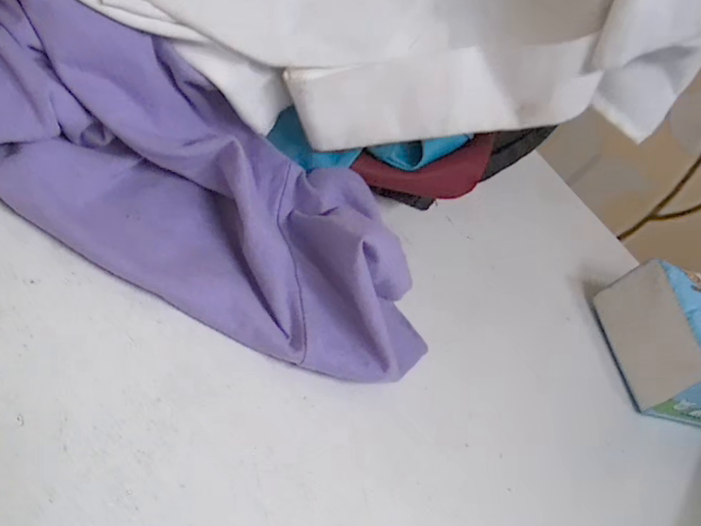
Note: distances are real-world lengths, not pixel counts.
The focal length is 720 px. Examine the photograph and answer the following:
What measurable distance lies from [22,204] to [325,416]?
182 mm

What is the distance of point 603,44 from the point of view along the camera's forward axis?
0.400m

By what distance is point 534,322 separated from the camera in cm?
55.8

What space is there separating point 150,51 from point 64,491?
8.79 inches

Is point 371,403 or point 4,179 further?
point 371,403

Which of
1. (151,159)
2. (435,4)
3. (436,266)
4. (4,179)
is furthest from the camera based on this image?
(436,266)

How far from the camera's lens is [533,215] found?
660 millimetres

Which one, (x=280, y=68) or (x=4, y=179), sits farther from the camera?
(x=280, y=68)

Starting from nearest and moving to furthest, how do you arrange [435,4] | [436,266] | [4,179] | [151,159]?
[4,179], [151,159], [435,4], [436,266]

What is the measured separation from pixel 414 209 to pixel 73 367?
1.018 feet

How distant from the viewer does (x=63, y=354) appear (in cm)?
29.7

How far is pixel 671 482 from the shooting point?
0.539m

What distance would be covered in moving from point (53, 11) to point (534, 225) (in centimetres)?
42.3

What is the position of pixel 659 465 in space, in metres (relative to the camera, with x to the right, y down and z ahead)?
(0.200, 0.133, 0.543)

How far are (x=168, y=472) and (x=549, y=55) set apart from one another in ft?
0.884

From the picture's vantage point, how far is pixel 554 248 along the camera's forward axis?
0.644 meters

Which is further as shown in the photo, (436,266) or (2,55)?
(436,266)

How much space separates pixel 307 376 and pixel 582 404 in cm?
23.0

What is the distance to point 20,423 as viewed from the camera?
0.264 metres

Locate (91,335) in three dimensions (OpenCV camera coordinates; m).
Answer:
(-0.119, 0.030, 0.314)

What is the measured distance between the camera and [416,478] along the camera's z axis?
1.279 feet

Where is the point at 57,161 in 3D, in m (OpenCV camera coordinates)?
(-0.147, -0.048, 0.347)

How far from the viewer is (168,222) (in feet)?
1.240
